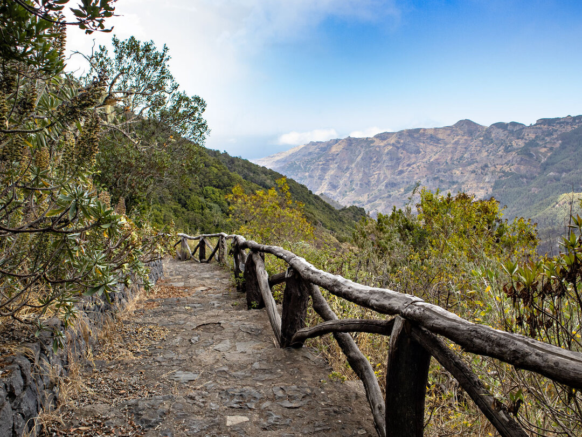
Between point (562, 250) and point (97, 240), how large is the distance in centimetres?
356

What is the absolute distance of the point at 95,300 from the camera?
386 centimetres

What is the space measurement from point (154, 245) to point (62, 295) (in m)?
1.19

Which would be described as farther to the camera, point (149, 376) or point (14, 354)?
point (149, 376)

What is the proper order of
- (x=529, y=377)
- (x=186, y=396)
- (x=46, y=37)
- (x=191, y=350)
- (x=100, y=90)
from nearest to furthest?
1. (x=46, y=37)
2. (x=529, y=377)
3. (x=100, y=90)
4. (x=186, y=396)
5. (x=191, y=350)

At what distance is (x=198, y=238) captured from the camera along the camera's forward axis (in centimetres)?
1227

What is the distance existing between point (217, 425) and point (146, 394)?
755 mm

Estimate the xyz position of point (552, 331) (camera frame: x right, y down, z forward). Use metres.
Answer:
(1.51, 0.65, 1.90)

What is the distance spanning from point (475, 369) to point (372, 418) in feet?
2.83

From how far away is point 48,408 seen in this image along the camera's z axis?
2.47 m

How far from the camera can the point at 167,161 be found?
38.5 ft

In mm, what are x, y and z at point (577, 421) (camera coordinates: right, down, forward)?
(1343, 951, 1535)

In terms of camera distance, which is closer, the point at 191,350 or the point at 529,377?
the point at 529,377

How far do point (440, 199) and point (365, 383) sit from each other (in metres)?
8.70

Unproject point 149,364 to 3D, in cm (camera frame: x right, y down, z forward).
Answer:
(-139, 144, 354)

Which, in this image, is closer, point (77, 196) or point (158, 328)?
point (77, 196)

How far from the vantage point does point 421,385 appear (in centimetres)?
196

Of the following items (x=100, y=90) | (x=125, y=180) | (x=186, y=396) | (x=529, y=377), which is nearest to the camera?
(x=529, y=377)

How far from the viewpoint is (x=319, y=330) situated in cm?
315

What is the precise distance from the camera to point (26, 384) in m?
2.31

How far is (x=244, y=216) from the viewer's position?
1231 centimetres

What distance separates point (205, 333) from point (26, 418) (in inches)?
89.2

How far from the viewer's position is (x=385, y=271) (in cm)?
508
